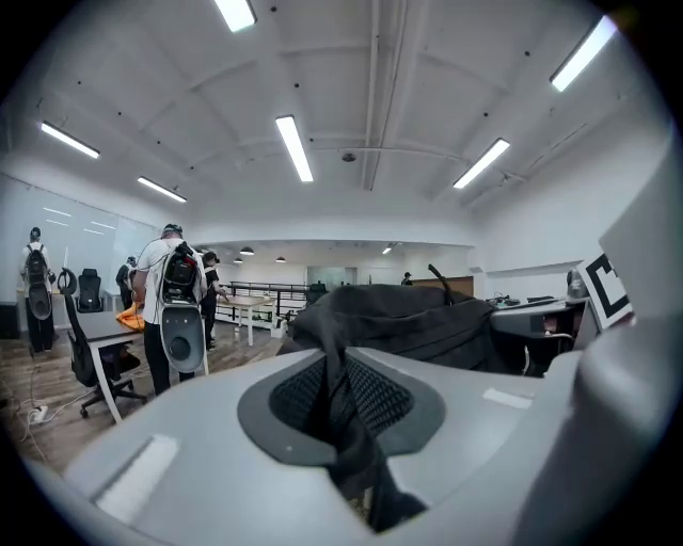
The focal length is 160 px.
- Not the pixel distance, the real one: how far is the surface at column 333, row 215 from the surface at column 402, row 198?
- They're about 1.81 m apart.
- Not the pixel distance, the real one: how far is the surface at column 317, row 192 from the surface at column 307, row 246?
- They're about 2.02 m apart.
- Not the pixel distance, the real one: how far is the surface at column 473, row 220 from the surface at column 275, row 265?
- They're about 6.25 m apart.
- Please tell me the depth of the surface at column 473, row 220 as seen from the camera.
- The depth is 3.59 m.
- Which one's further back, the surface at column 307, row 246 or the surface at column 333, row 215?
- The surface at column 307, row 246 sits farther back.
